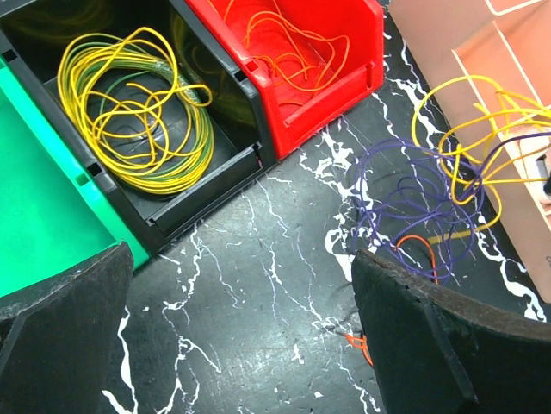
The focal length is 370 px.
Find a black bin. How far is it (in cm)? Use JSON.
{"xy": [29, 29], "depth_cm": 25.0}
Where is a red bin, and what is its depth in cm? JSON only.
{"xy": [341, 32], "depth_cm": 30.8}
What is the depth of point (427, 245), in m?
0.332
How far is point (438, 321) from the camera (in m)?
0.084
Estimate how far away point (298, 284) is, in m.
0.308
